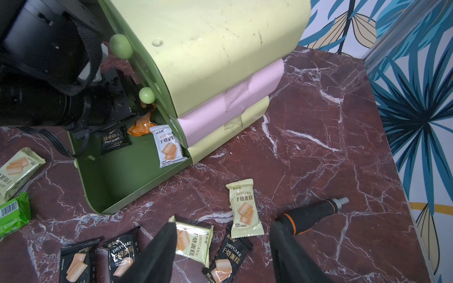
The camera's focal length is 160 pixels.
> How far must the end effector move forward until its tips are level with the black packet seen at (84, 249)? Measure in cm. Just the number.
8.3
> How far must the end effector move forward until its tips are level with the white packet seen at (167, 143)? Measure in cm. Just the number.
21.6
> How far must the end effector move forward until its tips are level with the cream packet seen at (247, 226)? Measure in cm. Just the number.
11.6
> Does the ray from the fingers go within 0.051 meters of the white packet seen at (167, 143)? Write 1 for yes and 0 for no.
0
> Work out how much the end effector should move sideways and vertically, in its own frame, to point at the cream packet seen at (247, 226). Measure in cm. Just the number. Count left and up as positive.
(-4.1, -15.4)
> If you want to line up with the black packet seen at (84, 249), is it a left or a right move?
left
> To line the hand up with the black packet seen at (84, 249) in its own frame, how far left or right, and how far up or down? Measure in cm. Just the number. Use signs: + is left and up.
(21.4, -16.2)
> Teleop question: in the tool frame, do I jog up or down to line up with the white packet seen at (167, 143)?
down
